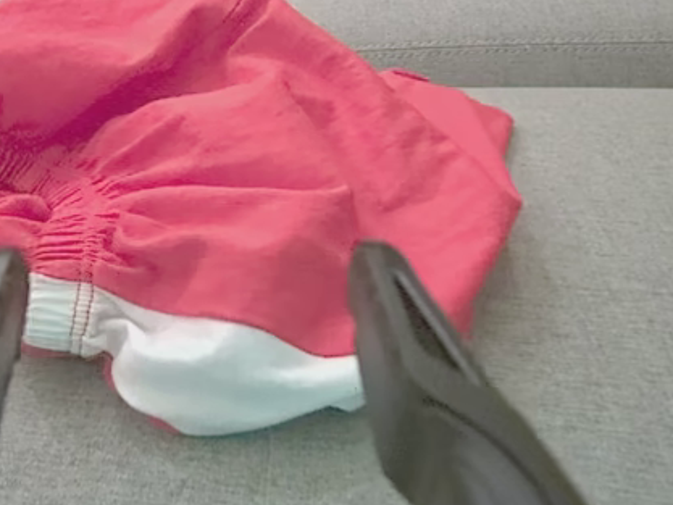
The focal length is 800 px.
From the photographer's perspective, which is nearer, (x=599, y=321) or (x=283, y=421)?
(x=283, y=421)

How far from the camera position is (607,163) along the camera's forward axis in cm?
35.2

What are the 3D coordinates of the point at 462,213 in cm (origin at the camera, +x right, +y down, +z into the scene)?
(3.7, -1.2, 25.5)

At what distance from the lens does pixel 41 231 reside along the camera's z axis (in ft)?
0.720

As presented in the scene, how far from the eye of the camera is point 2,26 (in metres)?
0.280

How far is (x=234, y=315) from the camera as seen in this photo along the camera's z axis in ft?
0.666

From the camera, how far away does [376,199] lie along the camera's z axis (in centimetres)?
26.4

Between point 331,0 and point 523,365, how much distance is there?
46.1cm

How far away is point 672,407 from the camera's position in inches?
9.23

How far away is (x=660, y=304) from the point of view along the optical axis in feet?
0.886

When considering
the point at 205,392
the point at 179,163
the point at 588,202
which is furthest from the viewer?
the point at 588,202

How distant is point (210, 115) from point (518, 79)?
1.370 feet

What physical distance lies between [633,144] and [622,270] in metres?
0.109

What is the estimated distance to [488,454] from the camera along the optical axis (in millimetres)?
79

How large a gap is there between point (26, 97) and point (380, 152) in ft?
0.413

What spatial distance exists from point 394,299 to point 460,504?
0.088 ft

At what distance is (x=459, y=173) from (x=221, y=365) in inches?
4.27

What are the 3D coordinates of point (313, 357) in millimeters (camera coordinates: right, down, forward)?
(-6, 27, 211)

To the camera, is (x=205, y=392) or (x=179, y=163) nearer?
(x=205, y=392)

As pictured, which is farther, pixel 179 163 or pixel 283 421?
pixel 179 163

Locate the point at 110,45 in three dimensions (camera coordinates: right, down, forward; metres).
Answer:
(-0.083, -0.077, 0.284)

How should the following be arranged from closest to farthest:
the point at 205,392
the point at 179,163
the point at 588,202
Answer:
1. the point at 205,392
2. the point at 179,163
3. the point at 588,202

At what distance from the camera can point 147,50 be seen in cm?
28.1
